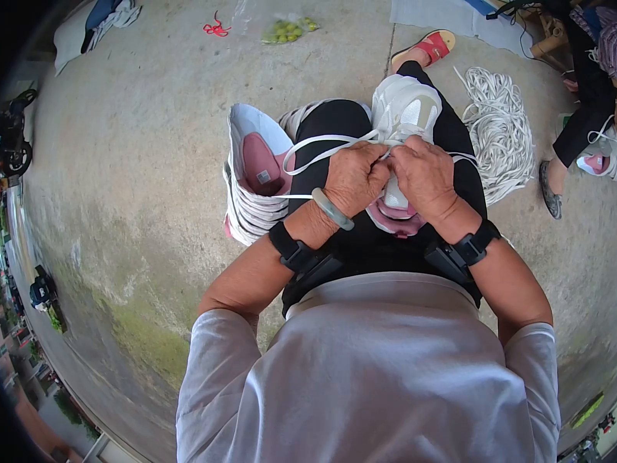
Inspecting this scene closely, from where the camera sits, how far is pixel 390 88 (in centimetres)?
32.6

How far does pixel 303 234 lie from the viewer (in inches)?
10.54

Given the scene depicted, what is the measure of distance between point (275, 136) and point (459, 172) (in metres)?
0.386

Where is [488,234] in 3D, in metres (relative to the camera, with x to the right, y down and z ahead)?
(0.207, 0.002, 0.216)

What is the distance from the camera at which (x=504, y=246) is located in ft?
0.681

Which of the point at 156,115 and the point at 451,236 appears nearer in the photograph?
the point at 451,236

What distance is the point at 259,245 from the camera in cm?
27.8

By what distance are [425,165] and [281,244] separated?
186 millimetres

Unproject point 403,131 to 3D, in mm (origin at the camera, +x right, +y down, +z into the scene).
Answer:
(130, -143, 292)

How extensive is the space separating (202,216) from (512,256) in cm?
92.5

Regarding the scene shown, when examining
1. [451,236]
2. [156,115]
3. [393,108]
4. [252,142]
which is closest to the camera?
[451,236]

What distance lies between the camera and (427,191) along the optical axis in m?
0.244

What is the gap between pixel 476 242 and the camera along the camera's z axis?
221 mm

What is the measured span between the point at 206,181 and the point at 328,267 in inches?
27.24

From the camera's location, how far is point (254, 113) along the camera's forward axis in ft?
1.540

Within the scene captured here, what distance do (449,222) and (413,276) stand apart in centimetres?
8.4

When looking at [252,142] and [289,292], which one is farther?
[252,142]

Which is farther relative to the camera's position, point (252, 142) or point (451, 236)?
point (252, 142)

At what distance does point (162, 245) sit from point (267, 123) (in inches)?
30.97

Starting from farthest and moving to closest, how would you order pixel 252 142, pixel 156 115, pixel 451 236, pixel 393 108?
pixel 156 115 → pixel 252 142 → pixel 393 108 → pixel 451 236

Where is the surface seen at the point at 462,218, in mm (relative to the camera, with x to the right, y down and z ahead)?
(178, -17, 235)

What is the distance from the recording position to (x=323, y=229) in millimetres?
270

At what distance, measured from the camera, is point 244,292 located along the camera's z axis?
0.264 metres
